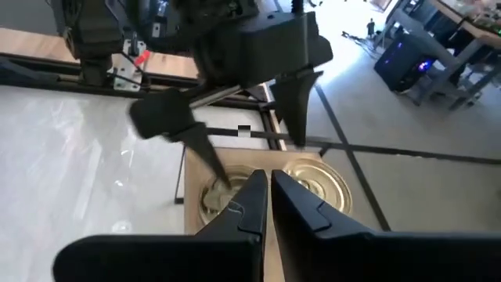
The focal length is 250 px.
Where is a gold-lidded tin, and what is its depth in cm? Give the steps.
Position in the image: (317, 176)
Opposite edges: (293, 160), (351, 200)
Span in pixels = √((351 − 293)² + (200 − 160)²) = 70 px
Real span ≈ 7.8 cm
Depth = focal length × real span / span in pixels = 250 × 7.8 / 70 = 27.9 cm
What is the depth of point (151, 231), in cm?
38.3
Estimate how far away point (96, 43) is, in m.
0.431
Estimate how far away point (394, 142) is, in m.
2.230
